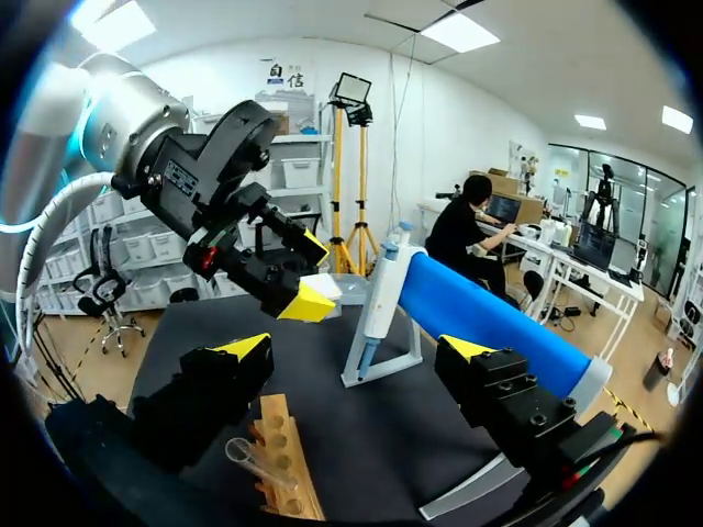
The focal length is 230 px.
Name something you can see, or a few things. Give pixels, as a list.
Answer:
- clear glass test tube (255,462)

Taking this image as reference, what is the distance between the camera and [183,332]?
459 millimetres

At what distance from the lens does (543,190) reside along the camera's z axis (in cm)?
391.3

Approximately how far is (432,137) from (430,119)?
0.249m

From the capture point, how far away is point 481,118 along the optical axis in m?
2.669

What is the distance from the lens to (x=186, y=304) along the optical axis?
571 mm

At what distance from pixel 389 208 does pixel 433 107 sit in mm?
1473

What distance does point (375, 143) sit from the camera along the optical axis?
229.1 centimetres

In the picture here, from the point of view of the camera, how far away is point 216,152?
0.387ft

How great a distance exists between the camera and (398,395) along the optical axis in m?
0.352

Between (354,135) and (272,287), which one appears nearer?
(272,287)

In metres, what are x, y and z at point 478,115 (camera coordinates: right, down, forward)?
(1.822, -2.096, 2.633)

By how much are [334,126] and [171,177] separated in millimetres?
1703

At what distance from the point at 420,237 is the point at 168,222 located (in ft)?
9.717

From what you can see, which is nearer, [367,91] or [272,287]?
[272,287]

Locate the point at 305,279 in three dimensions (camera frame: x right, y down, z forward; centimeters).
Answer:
(-13.7, 6.3, 62.2)

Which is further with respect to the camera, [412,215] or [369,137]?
[412,215]

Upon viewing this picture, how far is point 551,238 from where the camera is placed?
1172 mm
